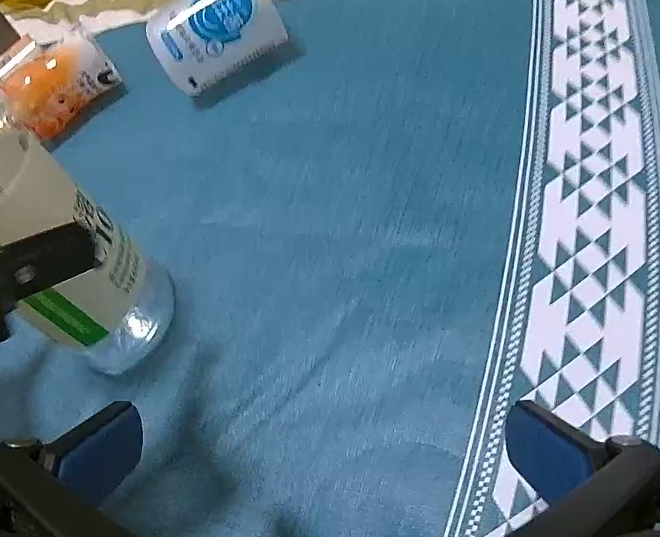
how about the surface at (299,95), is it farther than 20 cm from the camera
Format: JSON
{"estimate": true}

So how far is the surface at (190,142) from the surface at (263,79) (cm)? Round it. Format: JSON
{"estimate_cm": 6}

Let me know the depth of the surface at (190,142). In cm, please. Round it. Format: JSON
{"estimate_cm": 33}

